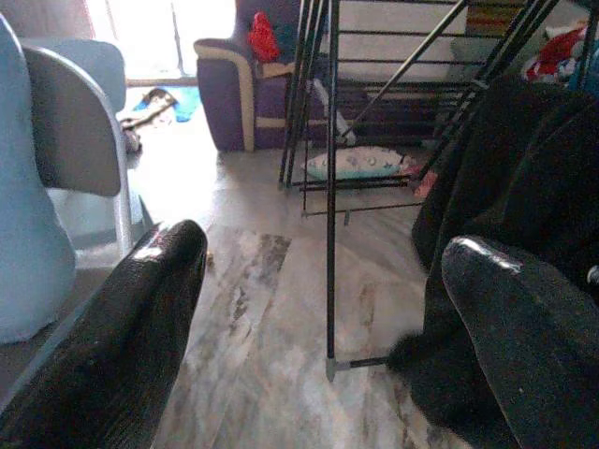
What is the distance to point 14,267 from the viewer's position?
0.460 meters

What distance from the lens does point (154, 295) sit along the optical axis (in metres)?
0.068

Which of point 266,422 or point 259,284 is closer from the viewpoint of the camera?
point 266,422

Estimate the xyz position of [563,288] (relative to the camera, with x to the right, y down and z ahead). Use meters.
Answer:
(0.048, 0.012, 0.070)

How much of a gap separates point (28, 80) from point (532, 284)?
54.8 cm

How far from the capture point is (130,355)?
0.060 metres

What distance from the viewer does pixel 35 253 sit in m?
0.469

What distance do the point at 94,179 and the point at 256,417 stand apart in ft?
1.947

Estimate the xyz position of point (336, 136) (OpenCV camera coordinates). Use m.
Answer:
(0.065, -0.170, 0.742)

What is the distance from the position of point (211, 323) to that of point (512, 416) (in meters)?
0.991

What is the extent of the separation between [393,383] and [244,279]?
1.627 ft

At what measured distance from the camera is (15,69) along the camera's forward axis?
1.392ft

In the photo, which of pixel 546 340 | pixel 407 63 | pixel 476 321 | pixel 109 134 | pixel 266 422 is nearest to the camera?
pixel 546 340

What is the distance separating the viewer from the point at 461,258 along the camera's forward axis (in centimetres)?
9.4

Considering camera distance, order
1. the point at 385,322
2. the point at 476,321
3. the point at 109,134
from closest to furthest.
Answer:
the point at 476,321 < the point at 109,134 < the point at 385,322

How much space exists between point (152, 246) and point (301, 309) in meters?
0.991

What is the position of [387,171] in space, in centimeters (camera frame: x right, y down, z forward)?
(33.2, -20.8, 151.5)

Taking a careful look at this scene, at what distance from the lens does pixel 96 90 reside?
485mm

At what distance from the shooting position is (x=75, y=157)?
489 mm

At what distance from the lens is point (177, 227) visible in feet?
0.294

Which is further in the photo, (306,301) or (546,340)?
(306,301)

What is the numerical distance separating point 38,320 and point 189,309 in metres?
0.530

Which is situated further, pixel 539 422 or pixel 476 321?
pixel 476 321
